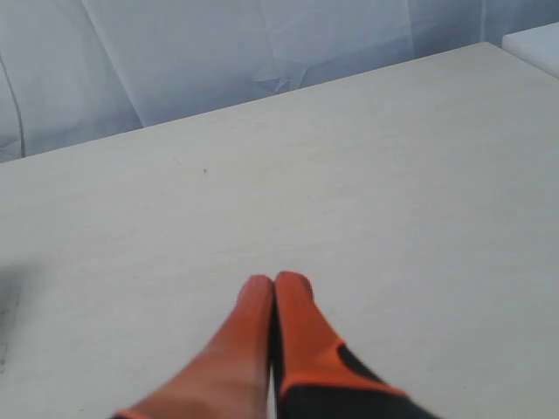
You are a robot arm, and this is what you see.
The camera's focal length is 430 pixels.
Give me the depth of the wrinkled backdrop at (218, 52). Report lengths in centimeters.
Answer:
roughly 63.0 centimeters
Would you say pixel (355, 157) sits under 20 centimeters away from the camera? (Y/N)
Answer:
N
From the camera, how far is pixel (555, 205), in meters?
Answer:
roughly 0.351 meters
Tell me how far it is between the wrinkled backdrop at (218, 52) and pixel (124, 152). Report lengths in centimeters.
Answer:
roughly 19.7 centimeters
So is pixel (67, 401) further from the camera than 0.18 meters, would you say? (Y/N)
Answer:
Y
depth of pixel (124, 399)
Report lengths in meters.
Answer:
roughly 0.296 meters
